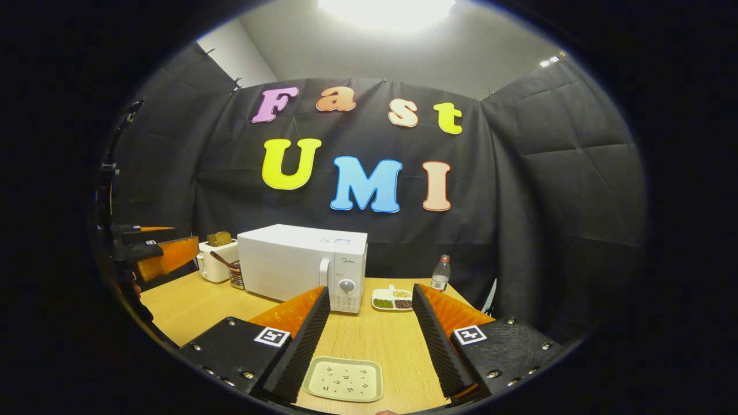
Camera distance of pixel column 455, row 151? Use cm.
The camera is separated from pixel column 455, row 151 by 87.7 cm.
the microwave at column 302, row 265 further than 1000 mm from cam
No
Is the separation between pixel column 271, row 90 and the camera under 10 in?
No
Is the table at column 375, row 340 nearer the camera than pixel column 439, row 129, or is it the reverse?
Looking at the table at column 375, row 340 and pixel column 439, row 129, the camera sits closer to the table at column 375, row 340.
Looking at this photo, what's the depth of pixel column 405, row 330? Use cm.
Pixel column 405, row 330 appears at a camera distance of 42.2 cm.
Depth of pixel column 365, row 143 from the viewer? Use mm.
Pixel column 365, row 143 appears at a camera distance of 876 mm.
